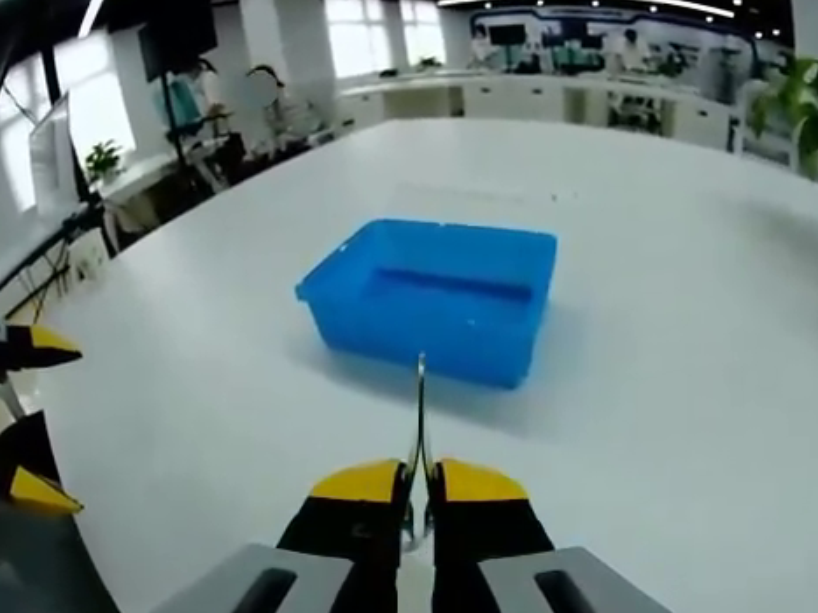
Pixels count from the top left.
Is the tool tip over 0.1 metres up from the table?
No

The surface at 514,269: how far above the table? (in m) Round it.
0.02

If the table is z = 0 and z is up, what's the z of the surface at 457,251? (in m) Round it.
0.03

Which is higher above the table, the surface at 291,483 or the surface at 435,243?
surface at 435,243

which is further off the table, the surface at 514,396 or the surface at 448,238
surface at 448,238

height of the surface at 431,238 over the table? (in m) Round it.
0.04

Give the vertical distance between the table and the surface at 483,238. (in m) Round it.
0.04

